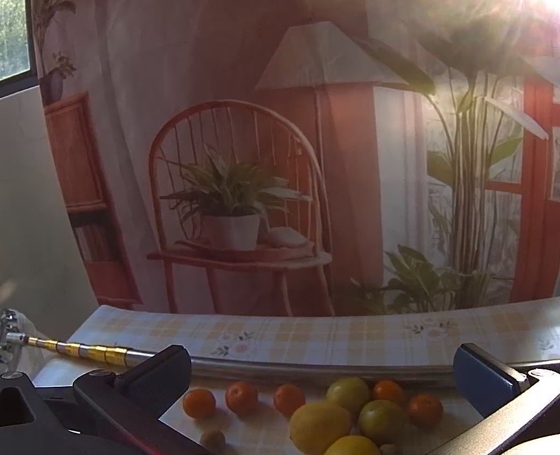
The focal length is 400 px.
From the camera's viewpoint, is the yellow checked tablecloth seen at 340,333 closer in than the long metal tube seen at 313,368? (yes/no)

No.

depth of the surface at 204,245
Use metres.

About 0.938m.

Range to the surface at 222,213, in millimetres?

About 889mm.

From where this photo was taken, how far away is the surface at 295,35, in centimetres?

About 69.0cm.

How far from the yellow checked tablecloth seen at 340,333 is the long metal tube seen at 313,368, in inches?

About 4.5in.

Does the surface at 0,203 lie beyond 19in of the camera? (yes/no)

Yes.

